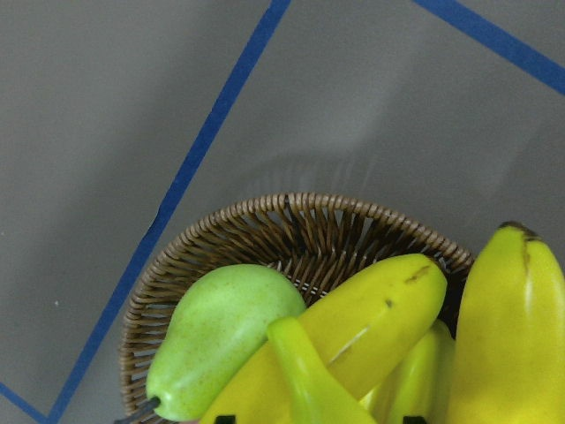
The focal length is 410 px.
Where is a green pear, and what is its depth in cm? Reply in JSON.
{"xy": [222, 317], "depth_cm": 18.9}
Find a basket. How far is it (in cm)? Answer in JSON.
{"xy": [314, 238], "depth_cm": 22.3}
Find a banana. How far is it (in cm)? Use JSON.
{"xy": [367, 322], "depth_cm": 16.3}
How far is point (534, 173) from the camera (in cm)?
20.7
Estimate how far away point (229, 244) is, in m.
0.23
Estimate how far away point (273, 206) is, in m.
0.20
